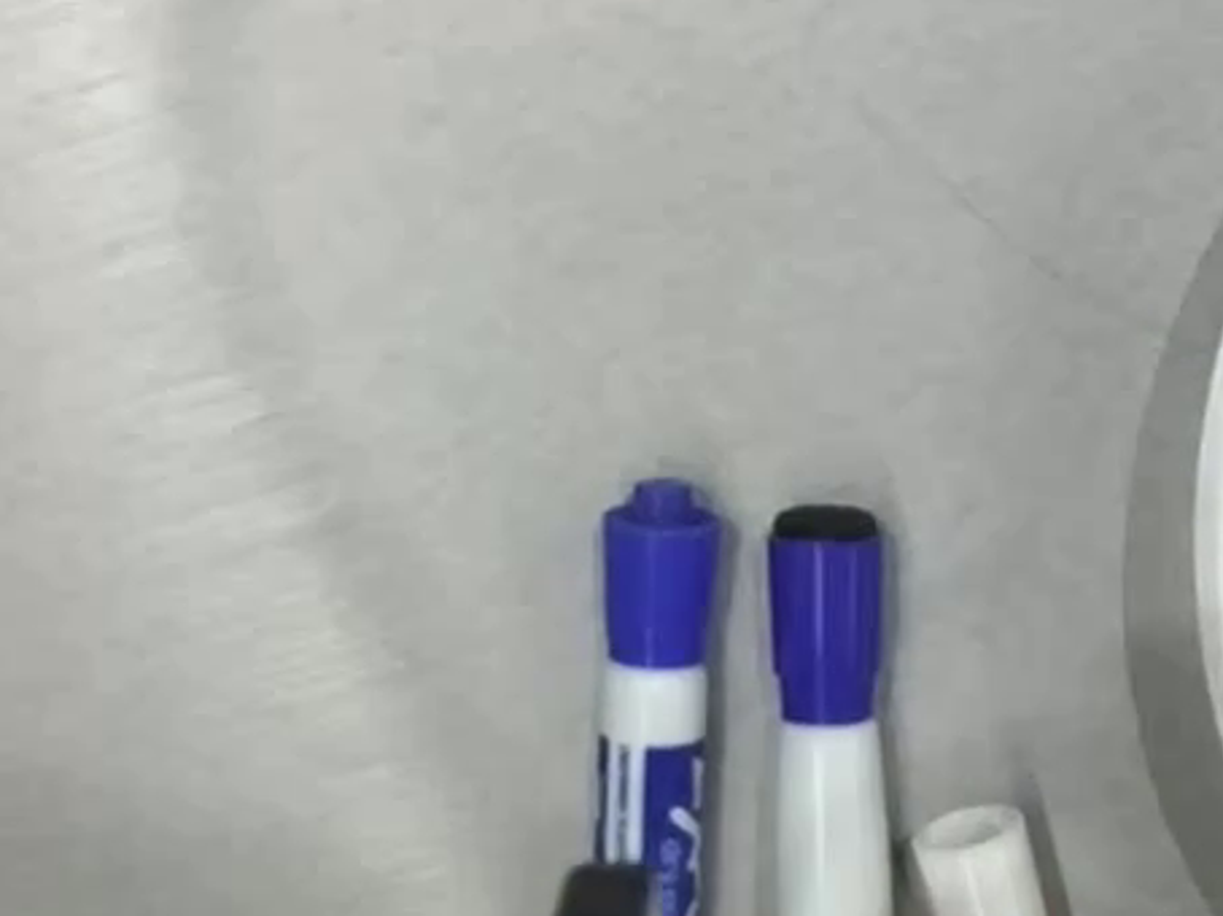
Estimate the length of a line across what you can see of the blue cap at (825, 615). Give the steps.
Actual size ~ 3.4 cm
Edge pixels: (825, 507), (825, 723)
Size in pixels = 723 - 507 = 216 px
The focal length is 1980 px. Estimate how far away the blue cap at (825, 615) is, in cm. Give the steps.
Distance = focal length * actual size / size in pixels = 1980 * 3.4 / 216 = 31.2 cm
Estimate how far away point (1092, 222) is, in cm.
30.3
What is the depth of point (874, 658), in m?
0.31
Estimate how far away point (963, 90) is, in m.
0.30
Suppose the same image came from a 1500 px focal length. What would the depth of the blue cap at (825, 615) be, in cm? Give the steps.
Distance = focal length * actual size / size in pixels = 1500 * 3.4 / 216 = 23.6 cm
